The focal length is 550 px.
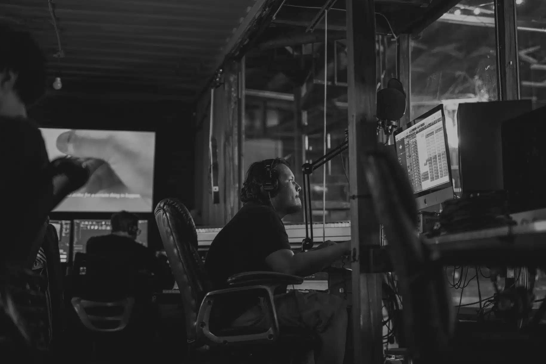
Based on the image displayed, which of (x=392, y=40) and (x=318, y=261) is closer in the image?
(x=318, y=261)

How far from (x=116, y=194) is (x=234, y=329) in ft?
16.5

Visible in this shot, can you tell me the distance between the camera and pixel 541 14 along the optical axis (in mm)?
3587

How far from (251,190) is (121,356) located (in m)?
2.77

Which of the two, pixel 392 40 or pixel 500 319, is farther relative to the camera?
pixel 392 40

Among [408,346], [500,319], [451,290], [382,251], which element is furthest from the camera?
[451,290]

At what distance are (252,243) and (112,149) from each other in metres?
4.89

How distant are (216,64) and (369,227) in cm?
428

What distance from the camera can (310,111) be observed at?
299 inches

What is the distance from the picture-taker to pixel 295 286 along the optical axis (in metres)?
3.86

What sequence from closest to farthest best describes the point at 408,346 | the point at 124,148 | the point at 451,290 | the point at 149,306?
the point at 408,346 → the point at 451,290 → the point at 149,306 → the point at 124,148

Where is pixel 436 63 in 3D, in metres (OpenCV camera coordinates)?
(1.35, -0.98, 4.52)

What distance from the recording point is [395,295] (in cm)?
315

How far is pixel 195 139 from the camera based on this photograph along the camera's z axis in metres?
7.52

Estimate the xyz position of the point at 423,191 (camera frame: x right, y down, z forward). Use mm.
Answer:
(787, 50, 2854)

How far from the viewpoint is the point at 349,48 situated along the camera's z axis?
2.39 metres

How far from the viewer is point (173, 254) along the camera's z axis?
2386 mm

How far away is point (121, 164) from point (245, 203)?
4.39m

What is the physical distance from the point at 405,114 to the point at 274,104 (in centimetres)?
372

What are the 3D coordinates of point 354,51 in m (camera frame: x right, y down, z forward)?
(0.35, -0.56, 2.34)

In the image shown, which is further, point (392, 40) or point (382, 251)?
point (392, 40)

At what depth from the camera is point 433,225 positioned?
2.68 meters

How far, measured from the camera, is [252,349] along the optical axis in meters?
2.23
